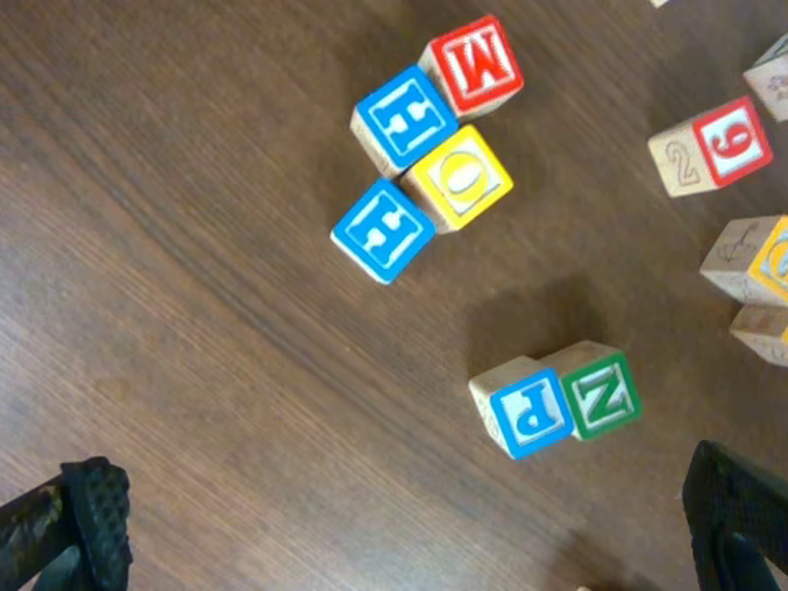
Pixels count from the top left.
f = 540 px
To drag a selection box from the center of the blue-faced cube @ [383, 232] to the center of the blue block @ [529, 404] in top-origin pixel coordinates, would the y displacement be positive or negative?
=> Positive
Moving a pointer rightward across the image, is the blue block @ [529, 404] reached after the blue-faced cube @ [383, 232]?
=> Yes
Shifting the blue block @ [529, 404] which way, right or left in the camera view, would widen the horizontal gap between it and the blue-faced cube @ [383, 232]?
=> Right
